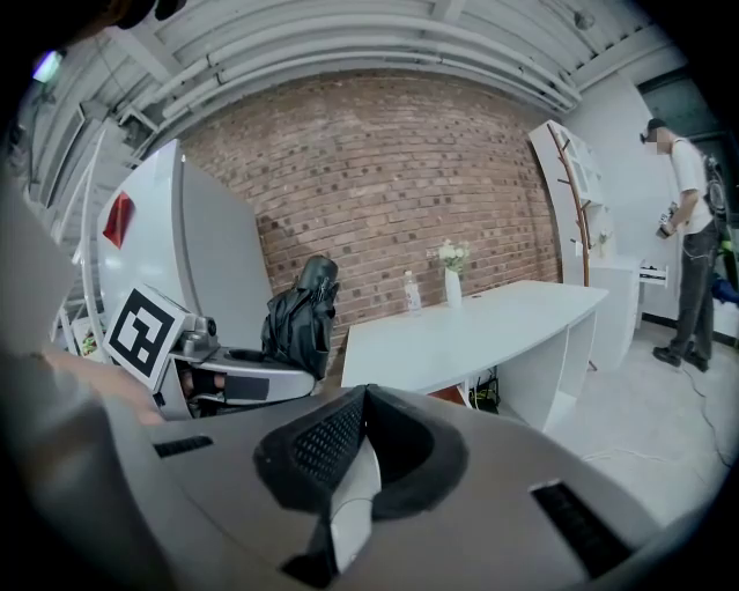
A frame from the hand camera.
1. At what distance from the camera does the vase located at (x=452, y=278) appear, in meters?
It's about 0.793 meters away.
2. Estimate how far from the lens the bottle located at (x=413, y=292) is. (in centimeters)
It's about 79.5 centimeters away.
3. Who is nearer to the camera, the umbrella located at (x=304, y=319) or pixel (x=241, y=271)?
Closer: the umbrella located at (x=304, y=319)
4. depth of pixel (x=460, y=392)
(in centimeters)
Depth: 44.5 centimeters.
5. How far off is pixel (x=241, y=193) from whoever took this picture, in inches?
Close to 30.3 inches.
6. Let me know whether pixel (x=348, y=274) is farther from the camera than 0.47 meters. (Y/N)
Y
